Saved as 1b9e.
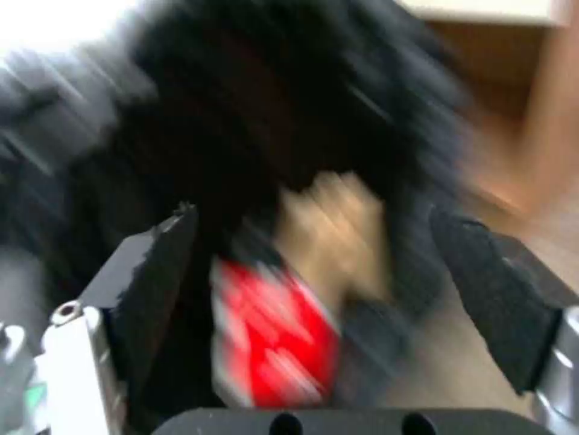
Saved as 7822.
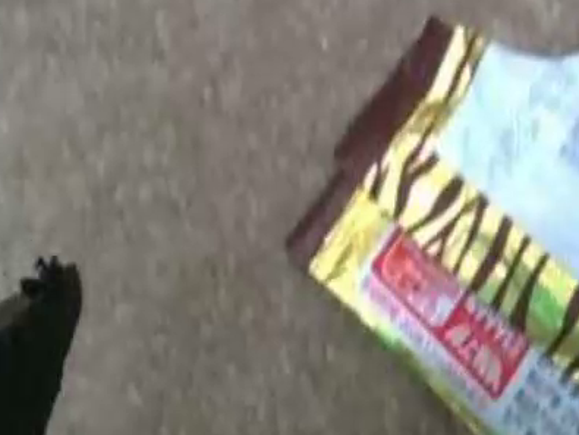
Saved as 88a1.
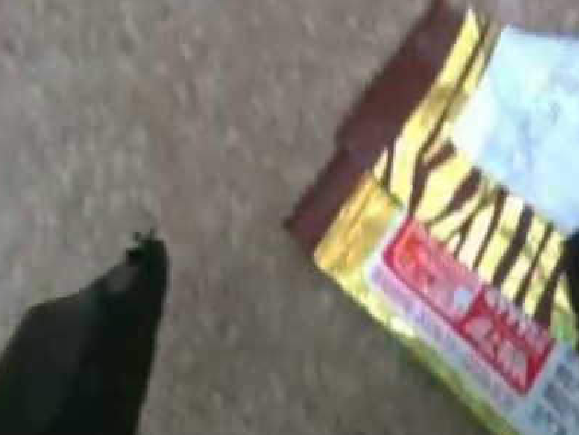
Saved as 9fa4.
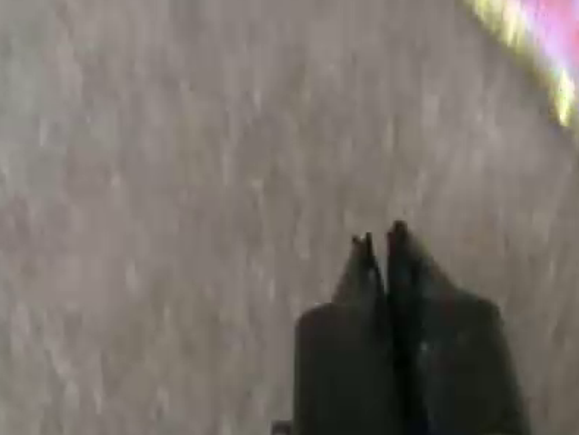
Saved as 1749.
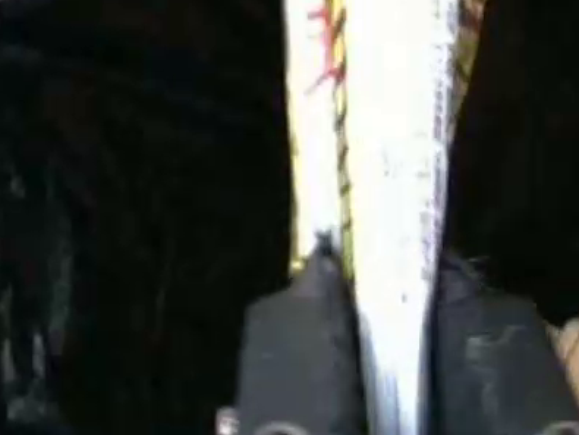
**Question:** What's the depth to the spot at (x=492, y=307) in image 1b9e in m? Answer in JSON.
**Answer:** {"answer_m": 0.090}

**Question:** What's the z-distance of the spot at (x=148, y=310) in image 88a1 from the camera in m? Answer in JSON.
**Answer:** {"answer_m": 0.120}

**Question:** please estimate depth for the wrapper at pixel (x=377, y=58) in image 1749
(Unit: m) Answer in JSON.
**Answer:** {"answer_m": 0.123}

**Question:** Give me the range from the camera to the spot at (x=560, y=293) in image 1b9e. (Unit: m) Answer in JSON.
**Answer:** {"answer_m": 0.074}

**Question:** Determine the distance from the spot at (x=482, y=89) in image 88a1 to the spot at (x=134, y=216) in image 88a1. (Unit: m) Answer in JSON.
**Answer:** {"answer_m": 0.070}

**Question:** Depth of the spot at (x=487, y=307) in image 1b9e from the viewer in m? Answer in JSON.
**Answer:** {"answer_m": 0.093}

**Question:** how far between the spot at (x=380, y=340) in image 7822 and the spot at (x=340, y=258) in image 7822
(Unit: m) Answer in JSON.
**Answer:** {"answer_m": 0.015}

